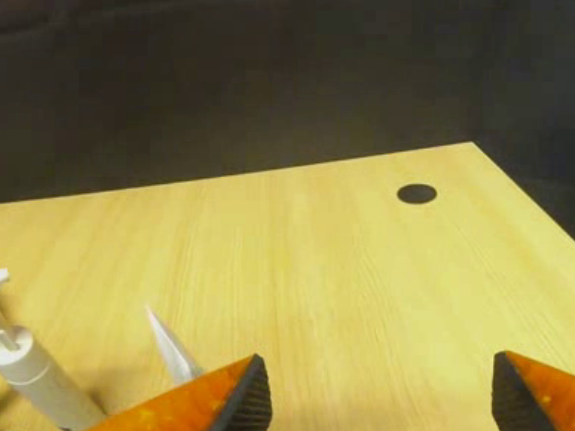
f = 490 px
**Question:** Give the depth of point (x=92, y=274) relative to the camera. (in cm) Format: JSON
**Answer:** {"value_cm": 55.1}

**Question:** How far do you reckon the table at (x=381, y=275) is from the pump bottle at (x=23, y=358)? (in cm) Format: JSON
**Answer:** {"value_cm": 35.2}

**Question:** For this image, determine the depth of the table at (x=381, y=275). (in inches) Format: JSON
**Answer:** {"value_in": 19.2}

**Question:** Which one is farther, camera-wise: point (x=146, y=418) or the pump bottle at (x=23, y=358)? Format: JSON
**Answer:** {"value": "pump bottle at (x=23, y=358)"}

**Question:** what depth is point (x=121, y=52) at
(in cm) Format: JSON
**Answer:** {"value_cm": 56.9}

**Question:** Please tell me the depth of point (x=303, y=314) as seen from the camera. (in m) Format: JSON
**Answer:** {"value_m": 0.457}

